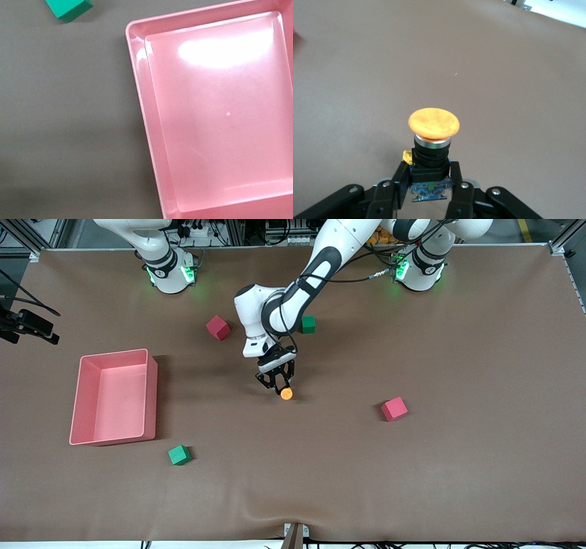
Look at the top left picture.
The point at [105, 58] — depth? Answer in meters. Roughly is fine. 0.62 metres.
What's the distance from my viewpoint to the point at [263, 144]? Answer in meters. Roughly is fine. 0.60 metres.
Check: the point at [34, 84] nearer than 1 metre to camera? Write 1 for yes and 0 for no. 1
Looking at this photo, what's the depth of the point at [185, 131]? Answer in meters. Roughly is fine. 0.61 metres.
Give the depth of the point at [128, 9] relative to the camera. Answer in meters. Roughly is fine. 0.60 metres.
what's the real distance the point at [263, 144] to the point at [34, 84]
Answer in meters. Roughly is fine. 0.39 metres.
